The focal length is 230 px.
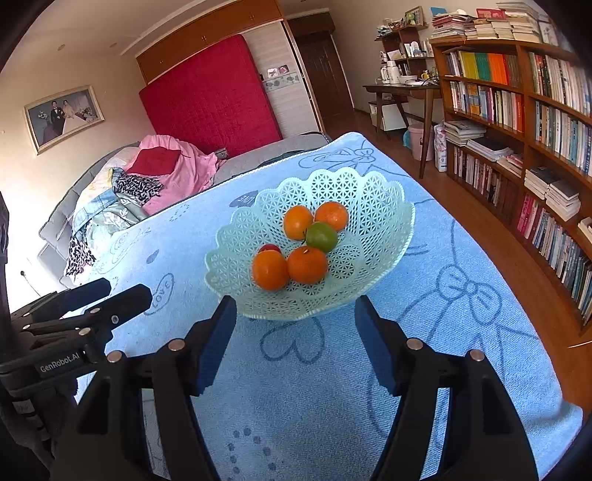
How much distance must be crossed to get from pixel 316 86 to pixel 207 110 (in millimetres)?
2916

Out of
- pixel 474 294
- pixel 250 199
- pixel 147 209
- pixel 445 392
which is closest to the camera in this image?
pixel 445 392

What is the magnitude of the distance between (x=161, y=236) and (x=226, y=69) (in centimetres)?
295.6

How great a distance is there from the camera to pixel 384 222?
0.23 meters

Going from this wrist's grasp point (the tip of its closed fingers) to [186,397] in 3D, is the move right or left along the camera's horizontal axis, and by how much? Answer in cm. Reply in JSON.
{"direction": "left", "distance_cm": 3.3}

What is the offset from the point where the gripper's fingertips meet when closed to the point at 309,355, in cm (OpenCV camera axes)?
(1.3, 5.8, 4.4)

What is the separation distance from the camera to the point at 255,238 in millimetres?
289

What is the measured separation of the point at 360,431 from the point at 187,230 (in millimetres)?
432

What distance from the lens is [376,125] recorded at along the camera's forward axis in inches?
101.13

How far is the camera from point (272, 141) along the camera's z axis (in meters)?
2.89

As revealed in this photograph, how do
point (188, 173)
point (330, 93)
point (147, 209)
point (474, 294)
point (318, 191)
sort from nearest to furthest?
point (474, 294) < point (318, 191) < point (147, 209) < point (188, 173) < point (330, 93)

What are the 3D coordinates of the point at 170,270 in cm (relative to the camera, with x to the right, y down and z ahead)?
(-20.4, 4.6, 34.0)

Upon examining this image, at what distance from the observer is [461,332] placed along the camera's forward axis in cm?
13.7

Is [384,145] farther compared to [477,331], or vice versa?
[384,145]

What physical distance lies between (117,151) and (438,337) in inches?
112.10

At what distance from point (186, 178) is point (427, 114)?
1.90m

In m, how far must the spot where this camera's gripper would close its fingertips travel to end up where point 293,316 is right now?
0.03

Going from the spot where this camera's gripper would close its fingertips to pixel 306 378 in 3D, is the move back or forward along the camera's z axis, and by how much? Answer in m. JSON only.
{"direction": "forward", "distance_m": 0.030}

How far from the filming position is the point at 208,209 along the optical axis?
1.512 feet

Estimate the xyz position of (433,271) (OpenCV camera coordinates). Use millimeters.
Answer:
(137, 28, 190)

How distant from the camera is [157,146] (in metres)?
1.78

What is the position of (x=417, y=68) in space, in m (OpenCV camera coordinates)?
(1.162, -1.626, 1.404)

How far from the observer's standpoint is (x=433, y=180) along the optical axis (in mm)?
1515

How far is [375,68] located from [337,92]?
6.692 feet

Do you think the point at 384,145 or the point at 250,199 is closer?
the point at 250,199

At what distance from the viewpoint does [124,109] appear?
2.05 m

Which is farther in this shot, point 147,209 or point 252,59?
point 252,59
